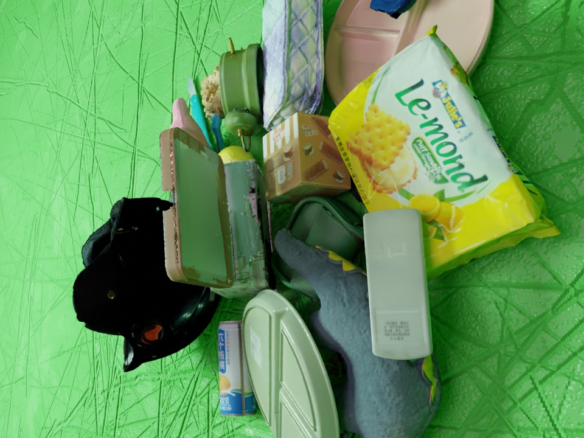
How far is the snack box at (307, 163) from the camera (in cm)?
73.3
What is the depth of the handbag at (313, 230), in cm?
71.6
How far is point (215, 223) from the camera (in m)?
0.674
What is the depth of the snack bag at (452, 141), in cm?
59.6
